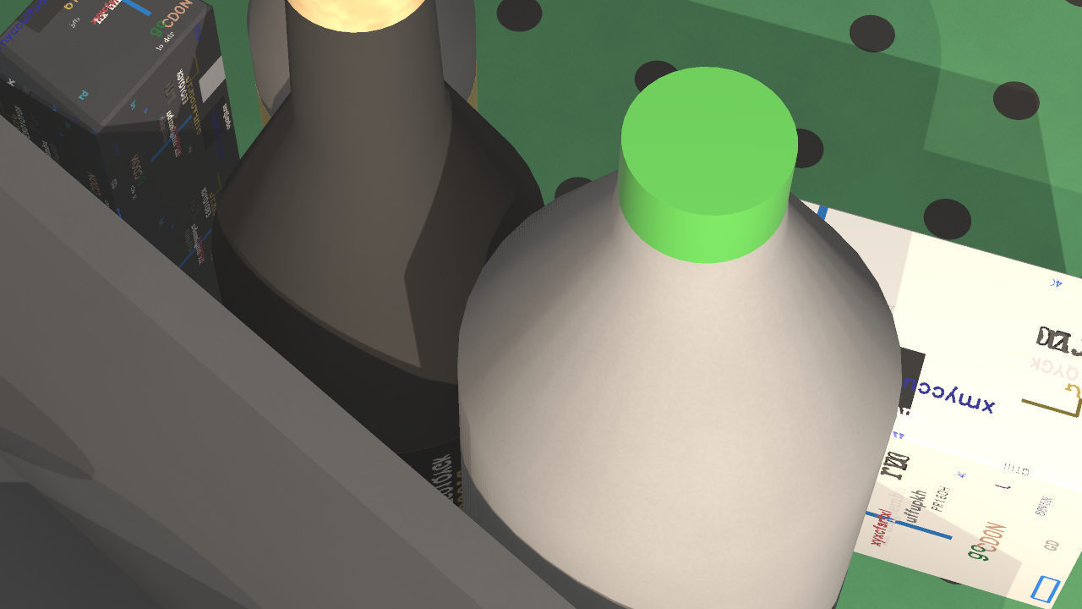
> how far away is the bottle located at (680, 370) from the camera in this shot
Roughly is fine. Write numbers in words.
four hundred thirty millimetres
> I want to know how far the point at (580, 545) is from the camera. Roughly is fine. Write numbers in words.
four hundred fifty-nine millimetres
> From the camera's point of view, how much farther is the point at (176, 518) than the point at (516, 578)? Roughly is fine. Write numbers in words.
one hundred thirty-six millimetres
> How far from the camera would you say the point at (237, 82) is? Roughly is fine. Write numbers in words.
seven hundred eighty-six millimetres
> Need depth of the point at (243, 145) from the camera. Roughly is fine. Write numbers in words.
seven hundred seventy-four millimetres
